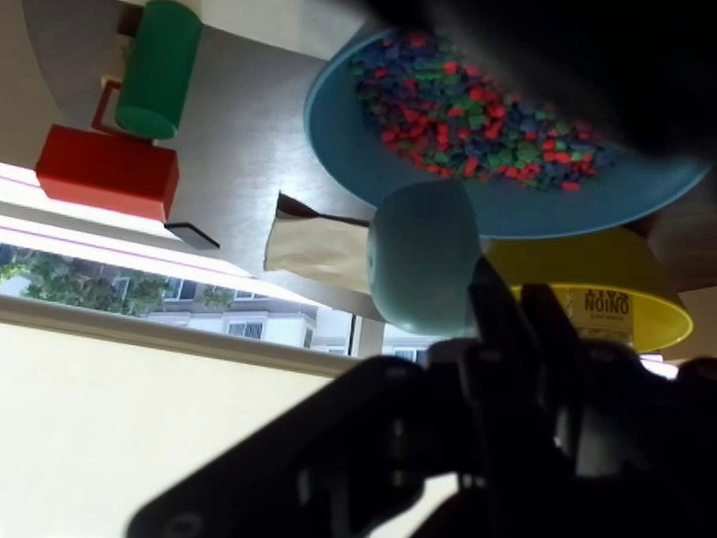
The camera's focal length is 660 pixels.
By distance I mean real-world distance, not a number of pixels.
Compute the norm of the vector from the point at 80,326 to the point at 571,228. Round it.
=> 84 cm
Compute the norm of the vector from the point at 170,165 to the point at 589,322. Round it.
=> 29 cm
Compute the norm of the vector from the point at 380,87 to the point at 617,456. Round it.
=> 23 cm
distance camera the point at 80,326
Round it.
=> 99 cm
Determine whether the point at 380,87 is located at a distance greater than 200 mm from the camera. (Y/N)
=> Y
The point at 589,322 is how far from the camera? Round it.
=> 44 cm
